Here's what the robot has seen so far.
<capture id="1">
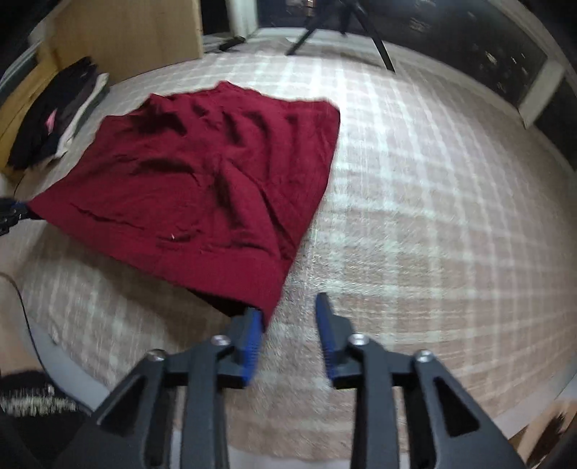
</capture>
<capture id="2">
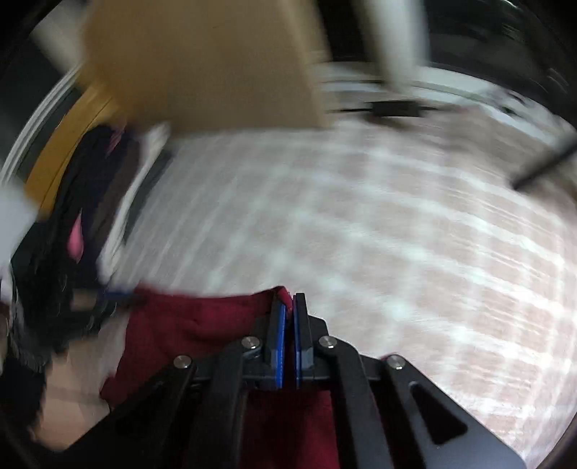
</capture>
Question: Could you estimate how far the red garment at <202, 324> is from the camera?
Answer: Maybe 12.1 cm.

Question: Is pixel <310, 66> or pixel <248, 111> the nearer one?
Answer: Pixel <310, 66> is closer.

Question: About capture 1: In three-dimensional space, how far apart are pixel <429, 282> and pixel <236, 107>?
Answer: Close to 26.3 cm.

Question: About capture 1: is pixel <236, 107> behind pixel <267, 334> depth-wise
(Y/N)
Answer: Y

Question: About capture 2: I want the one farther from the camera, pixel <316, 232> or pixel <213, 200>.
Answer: Pixel <213, 200> is farther.

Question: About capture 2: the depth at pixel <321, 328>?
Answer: 8.5 cm or so.

